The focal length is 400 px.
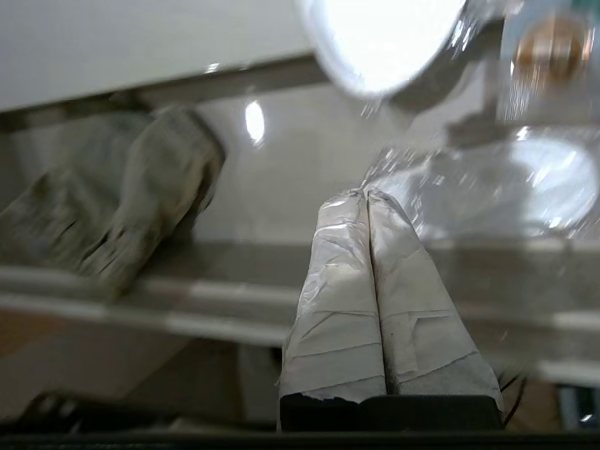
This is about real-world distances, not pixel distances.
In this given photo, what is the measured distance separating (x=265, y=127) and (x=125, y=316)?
31.8 centimetres

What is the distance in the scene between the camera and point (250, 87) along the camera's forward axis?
0.582 metres

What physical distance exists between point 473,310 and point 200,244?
19.03 inches

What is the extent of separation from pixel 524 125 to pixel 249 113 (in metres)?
0.368

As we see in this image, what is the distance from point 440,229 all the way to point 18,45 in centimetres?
53.5

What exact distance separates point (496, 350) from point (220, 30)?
36.4cm

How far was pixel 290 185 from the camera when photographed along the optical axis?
602 millimetres

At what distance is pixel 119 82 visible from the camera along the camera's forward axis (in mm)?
422

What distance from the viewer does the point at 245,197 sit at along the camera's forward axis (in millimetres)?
649

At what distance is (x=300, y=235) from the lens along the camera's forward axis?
61.9 cm

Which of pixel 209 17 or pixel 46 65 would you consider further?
pixel 46 65

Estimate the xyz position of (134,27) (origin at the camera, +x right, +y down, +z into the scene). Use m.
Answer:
(-0.157, -0.189, 0.394)

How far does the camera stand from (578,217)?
15.85 inches

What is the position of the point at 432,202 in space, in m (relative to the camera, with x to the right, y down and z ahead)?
(0.161, -0.028, 0.478)

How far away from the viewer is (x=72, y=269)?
26.49 inches

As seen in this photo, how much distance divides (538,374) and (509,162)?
0.754 feet

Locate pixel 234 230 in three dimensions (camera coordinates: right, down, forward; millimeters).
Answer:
(-108, 9, 682)

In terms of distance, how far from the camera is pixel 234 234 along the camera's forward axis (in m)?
0.685

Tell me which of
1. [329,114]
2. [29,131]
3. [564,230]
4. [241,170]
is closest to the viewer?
[564,230]

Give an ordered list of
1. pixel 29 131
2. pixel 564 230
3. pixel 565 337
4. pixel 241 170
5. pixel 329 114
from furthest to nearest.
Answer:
pixel 29 131
pixel 241 170
pixel 329 114
pixel 564 230
pixel 565 337

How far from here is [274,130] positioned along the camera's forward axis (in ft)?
1.924

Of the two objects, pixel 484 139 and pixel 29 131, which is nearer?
pixel 484 139

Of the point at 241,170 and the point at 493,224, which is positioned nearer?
the point at 493,224
